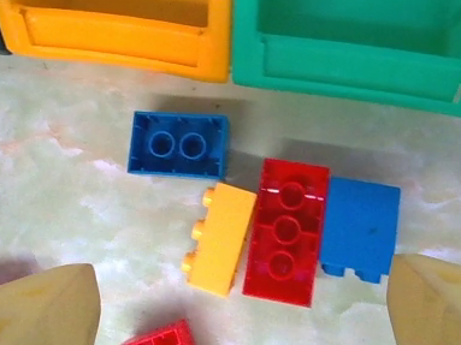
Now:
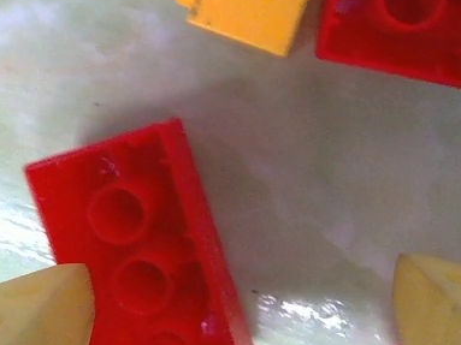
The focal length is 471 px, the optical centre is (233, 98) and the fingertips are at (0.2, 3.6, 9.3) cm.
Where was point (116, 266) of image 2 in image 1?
out of view
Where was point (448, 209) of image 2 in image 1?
out of view
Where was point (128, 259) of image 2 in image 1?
out of view
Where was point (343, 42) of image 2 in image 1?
[252, 287]
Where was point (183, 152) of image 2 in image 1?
[186, 338]
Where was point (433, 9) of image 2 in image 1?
[290, 270]
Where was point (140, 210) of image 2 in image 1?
out of view
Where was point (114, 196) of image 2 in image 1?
out of view
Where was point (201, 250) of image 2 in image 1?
out of view
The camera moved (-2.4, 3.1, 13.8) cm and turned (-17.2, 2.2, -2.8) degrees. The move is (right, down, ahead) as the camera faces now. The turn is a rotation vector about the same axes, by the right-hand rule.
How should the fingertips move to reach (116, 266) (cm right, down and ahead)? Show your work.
Same point in image 1: out of view, so can't triangulate
Estimated depth ≈ 9.8 cm
Right of the camera = (x − centre x) × depth ÷ focal length = (116 − 233) × 9.8 ÷ 471 = -2.4 cm
Down from the camera = (y − centre y) × depth ÷ focal length = (266 − 98) × 9.8 ÷ 471 = 3.5 cm
Offset = (right, down, depth) − fingertips = (-2.4, 3.5, 9.8) − (0.2, 3.6, 9.3) = (-2.6, -0.1, 0.5) cm
If I closed now, would that point be between the fingertips? maybe
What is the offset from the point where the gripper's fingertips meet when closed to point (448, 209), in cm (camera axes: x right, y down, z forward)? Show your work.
Same point in image 1: out of view, so can't triangulate
Estimated depth ≈ 11.5 cm
Right of the camera = (x − centre x) × depth ÷ focal length = (448 − 233) × 11.5 ÷ 471 = 5.2 cm
Down from the camera = (y − centre y) × depth ÷ focal length = (209 − 98) × 11.5 ÷ 471 = 2.7 cm
Offset = (right, down, depth) − fingertips = (5.2, 2.7, 11.5) − (0.2, 3.6, 9.3) = (5.0, -0.9, 2.2) cm
If I closed now, would that point be between the fingertips? no
